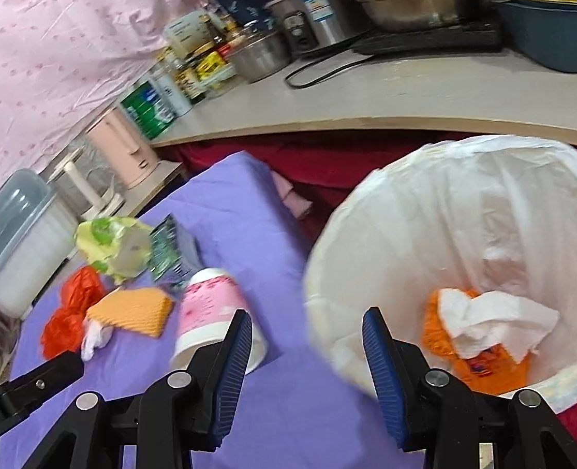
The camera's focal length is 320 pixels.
The range from the camera to the point at (448, 245) is 33.2 cm.
The image puts the point at (190, 326) at a depth of 23.1 cm.
The point at (196, 218) has a depth from the camera of 46.6 cm.
Depth comparison of the point at (236, 120) and the point at (89, 333): the farther is the point at (236, 120).
The straight-line distance between the point at (196, 218) and the point at (448, 245) is 34.7 cm.
The point at (190, 326) lies at a distance from the point at (331, 255) of about 12.6 cm.
